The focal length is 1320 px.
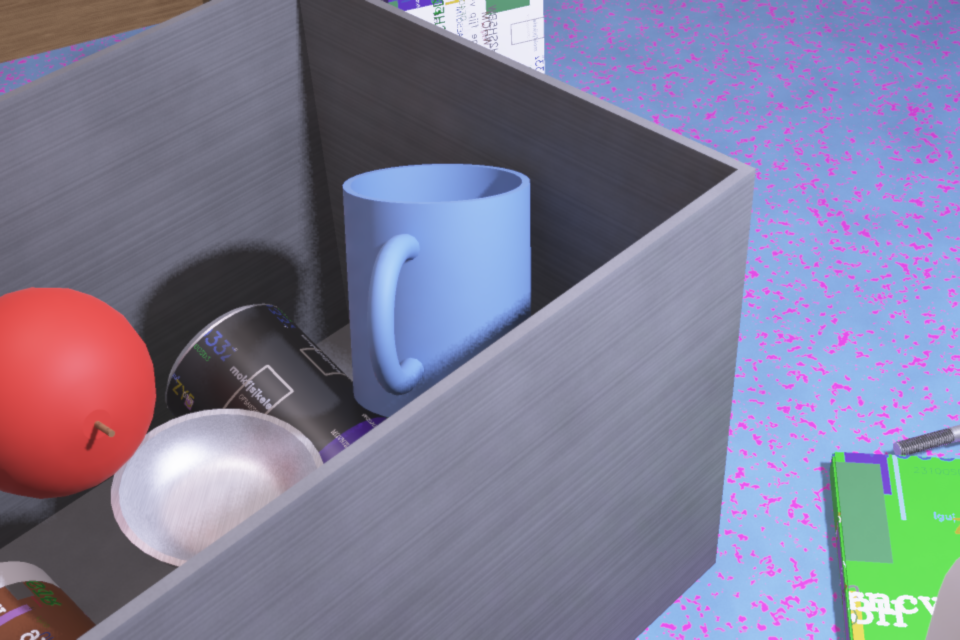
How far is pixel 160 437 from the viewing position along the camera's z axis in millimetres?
525

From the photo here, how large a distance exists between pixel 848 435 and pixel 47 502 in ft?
1.313

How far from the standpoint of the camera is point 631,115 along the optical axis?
0.500 meters

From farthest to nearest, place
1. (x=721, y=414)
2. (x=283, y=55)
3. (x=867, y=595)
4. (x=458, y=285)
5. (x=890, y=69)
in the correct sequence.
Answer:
(x=890, y=69) → (x=283, y=55) → (x=867, y=595) → (x=721, y=414) → (x=458, y=285)

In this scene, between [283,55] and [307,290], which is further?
[307,290]

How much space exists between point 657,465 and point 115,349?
0.211 meters

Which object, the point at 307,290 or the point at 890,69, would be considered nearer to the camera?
the point at 307,290

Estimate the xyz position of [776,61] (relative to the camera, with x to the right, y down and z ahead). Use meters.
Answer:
(0.214, -0.186, 0.952)

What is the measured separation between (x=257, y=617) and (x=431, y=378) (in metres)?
0.164

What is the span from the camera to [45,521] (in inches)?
25.56

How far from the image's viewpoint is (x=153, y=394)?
499mm

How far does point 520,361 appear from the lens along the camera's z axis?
16.26 inches

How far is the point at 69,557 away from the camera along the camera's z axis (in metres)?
0.631

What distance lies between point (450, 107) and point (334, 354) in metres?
0.203

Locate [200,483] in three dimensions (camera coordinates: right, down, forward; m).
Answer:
(-0.111, 0.065, 0.526)

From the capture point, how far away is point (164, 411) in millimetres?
676

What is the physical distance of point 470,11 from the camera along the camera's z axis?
63.1cm

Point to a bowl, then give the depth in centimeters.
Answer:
[205,479], 52.8 centimeters
